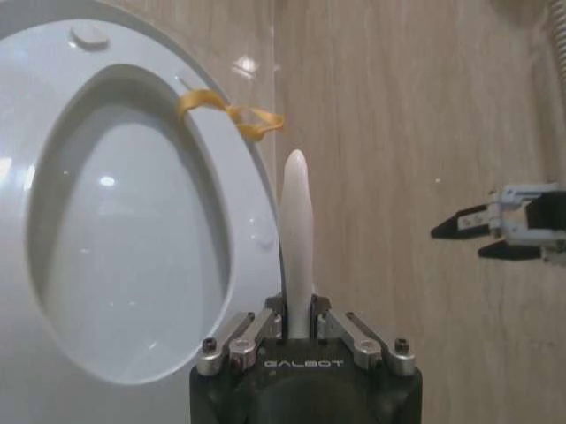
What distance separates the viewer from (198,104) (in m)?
0.438

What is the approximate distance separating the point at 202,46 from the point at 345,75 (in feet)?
1.376

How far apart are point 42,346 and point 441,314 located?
572mm

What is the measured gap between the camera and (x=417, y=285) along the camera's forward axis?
567mm

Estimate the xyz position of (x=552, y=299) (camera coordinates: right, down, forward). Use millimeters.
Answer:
(394, 90, 417)

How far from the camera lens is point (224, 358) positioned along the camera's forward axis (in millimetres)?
119

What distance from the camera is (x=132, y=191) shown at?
385 mm

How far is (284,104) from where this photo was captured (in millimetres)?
984

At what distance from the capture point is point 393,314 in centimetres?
60.0

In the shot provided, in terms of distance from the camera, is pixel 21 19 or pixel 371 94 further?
pixel 371 94

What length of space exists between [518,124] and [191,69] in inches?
21.67

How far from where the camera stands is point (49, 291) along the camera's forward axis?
301 mm

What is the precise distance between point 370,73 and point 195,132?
0.493 meters

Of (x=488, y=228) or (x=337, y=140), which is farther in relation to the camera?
(x=337, y=140)

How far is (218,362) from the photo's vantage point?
0.112m

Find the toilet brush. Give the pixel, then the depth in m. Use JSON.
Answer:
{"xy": [296, 220], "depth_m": 0.167}

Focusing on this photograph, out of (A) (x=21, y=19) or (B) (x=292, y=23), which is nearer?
(A) (x=21, y=19)

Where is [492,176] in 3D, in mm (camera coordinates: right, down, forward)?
(362, -54, 494)
